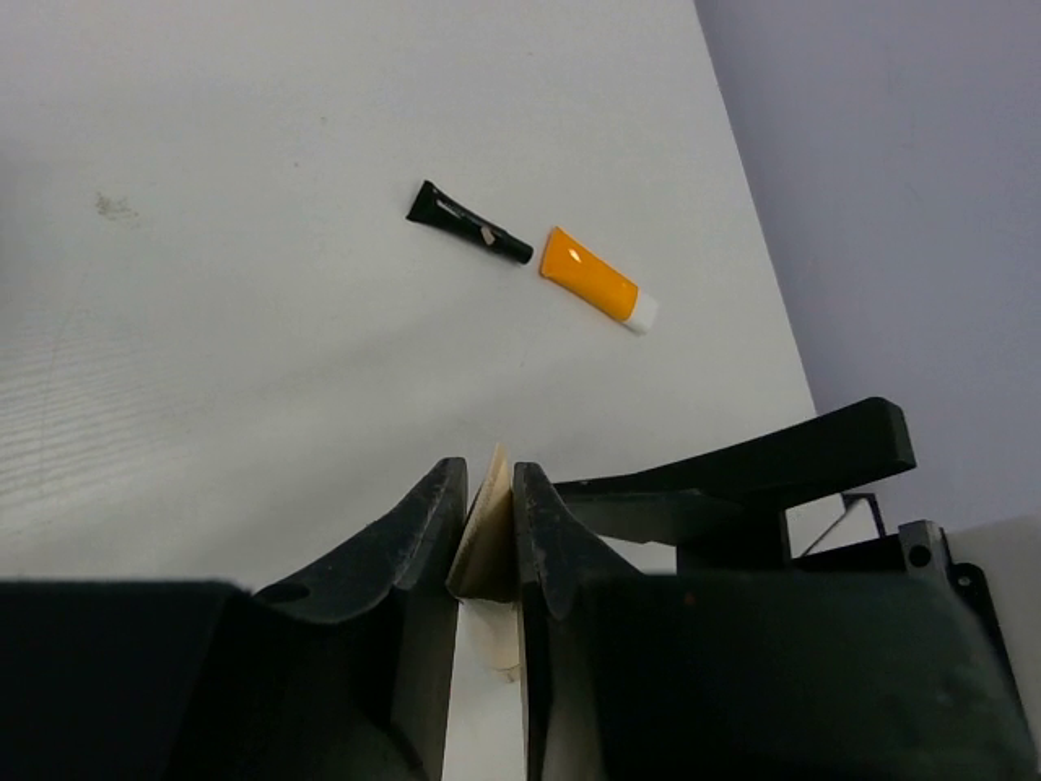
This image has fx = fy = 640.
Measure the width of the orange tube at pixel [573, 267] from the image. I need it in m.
0.035 m

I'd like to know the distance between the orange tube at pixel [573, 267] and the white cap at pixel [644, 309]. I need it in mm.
83 mm

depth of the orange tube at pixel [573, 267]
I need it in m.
0.495 m

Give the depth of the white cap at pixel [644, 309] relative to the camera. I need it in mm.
540 mm

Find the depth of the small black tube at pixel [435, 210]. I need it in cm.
42.9 cm

